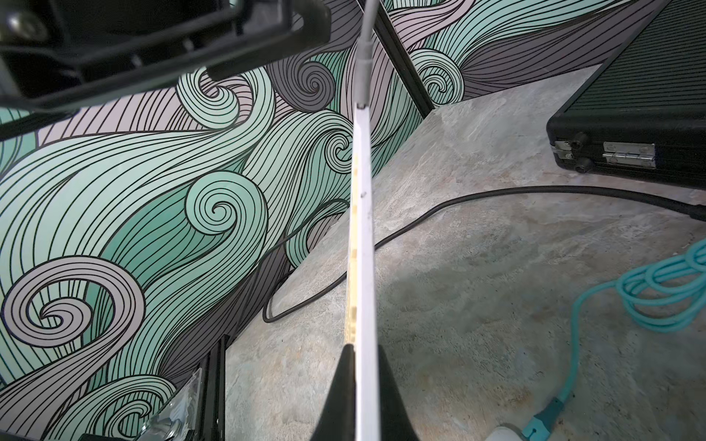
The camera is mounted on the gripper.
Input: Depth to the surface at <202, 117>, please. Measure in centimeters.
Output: 46.2 cm
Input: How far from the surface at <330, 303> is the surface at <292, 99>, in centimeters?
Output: 41.0 cm
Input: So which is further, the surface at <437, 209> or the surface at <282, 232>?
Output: the surface at <282, 232>
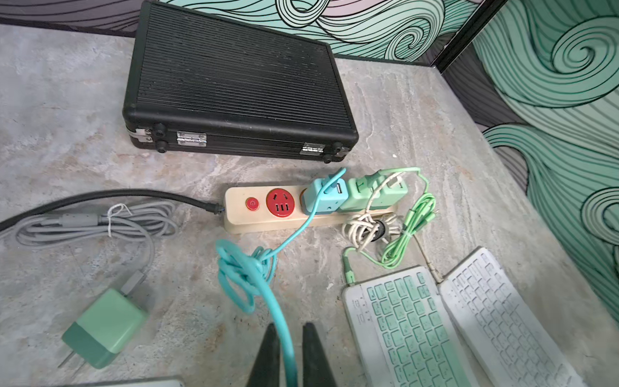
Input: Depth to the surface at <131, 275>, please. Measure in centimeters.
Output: 23.0 cm
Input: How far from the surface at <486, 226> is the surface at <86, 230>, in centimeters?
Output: 60.2 cm
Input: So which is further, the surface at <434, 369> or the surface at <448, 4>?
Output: the surface at <448, 4>
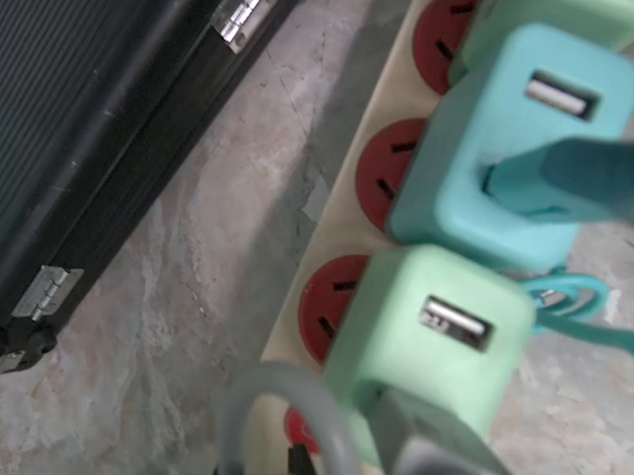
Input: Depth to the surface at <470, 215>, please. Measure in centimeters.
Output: 8.5 cm
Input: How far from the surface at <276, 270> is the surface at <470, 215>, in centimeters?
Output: 10.7 cm
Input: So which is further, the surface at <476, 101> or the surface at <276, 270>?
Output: the surface at <276, 270>
